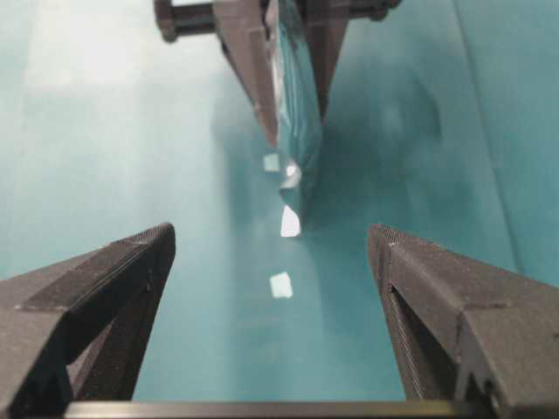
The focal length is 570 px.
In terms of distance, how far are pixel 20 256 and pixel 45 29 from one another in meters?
0.116

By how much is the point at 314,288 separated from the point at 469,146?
0.094 m

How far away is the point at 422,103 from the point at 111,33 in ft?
0.496

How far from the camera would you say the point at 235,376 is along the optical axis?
21.7cm

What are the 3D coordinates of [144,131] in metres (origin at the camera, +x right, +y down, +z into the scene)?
(-0.059, -0.039, 0.255)

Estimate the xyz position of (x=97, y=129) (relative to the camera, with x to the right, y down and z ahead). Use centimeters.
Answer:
(-8.0, -4.0, 25.6)

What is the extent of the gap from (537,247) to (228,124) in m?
0.141

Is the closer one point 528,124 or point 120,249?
point 120,249

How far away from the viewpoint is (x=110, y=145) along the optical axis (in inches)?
9.96

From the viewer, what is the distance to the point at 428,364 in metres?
0.119

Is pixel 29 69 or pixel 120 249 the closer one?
pixel 120 249

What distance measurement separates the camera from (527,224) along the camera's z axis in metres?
0.237

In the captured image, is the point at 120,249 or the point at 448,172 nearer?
the point at 120,249

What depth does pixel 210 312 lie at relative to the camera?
226 mm

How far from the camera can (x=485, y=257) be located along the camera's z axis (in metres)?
0.230

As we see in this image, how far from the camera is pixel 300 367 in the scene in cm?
21.8

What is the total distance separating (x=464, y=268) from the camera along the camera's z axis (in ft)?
0.339

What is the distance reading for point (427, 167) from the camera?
246 millimetres

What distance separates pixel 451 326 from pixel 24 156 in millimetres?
219

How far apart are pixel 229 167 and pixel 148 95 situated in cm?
5.3

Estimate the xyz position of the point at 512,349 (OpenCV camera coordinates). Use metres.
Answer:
(0.032, 0.018, 0.076)
